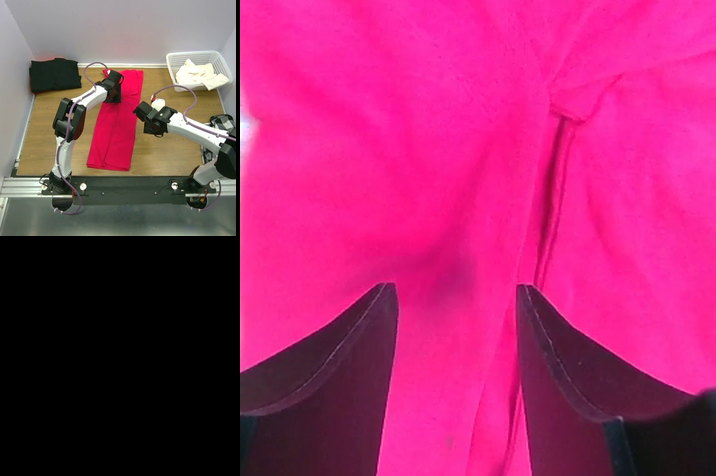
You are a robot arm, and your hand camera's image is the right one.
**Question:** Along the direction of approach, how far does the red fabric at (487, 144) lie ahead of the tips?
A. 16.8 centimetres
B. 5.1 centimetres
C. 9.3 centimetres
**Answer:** B.

